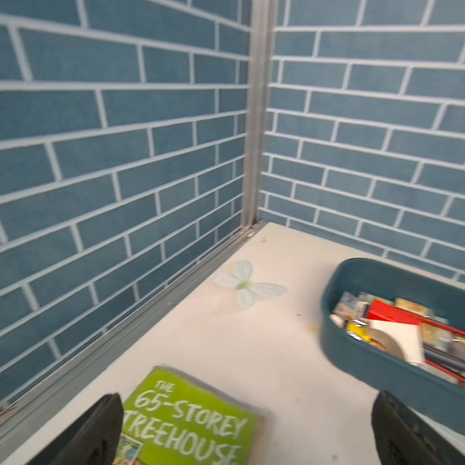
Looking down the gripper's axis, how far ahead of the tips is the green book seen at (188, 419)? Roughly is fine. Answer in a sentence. Projected onto the approach axis, the distance from the fingertips to the green book seen at (188, 419) comes to 9 centimeters.
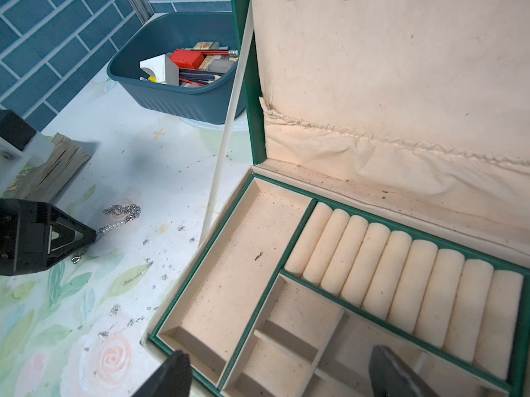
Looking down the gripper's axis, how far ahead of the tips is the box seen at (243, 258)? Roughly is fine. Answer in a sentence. Projected onto the approach axis, the distance from the fingertips to the box seen at (243, 258) comes to 11 centimeters.
